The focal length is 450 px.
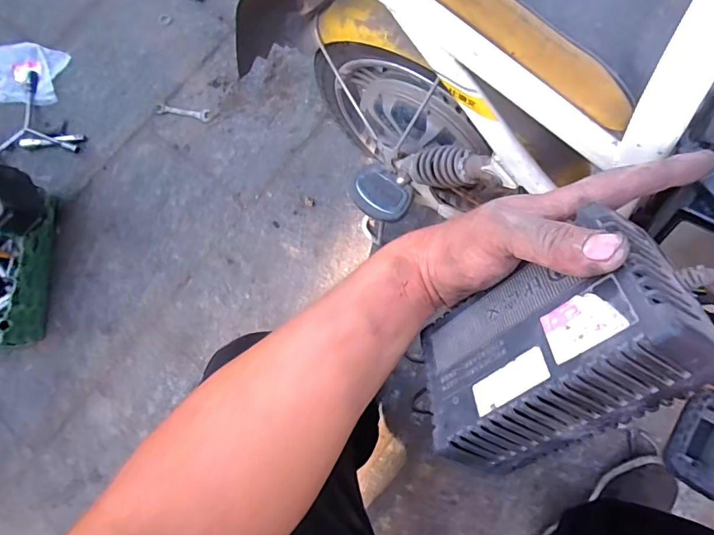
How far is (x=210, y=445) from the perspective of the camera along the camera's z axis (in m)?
0.267

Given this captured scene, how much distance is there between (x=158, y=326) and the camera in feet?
2.977

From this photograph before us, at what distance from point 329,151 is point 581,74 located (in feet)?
2.221

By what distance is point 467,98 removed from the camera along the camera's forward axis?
14.89 inches

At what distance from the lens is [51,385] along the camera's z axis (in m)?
0.874

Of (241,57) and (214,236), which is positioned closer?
(241,57)

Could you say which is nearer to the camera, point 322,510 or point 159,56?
point 322,510

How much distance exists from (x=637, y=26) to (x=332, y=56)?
367mm

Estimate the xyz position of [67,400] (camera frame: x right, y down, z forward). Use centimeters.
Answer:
(-54.8, 25.1, 87.5)

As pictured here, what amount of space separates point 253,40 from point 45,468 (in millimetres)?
856

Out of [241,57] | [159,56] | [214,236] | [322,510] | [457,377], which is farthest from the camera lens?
[159,56]

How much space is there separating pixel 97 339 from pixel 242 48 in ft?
2.117

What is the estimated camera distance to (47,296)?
35.49 inches

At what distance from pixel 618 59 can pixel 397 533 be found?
807mm

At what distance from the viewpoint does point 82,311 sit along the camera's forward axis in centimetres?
92.7

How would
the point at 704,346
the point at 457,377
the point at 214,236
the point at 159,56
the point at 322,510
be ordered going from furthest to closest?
the point at 159,56 → the point at 214,236 → the point at 322,510 → the point at 457,377 → the point at 704,346

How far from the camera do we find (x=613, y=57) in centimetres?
29.7

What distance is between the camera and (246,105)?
3.214 feet

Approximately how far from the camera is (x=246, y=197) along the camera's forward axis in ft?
3.053

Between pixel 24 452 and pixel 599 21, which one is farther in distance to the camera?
pixel 24 452

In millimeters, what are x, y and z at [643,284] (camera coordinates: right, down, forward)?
(134, 8, 206)

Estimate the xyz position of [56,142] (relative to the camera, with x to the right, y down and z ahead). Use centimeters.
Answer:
(-64.1, -26.7, 96.3)

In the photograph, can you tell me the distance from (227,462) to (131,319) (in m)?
0.747
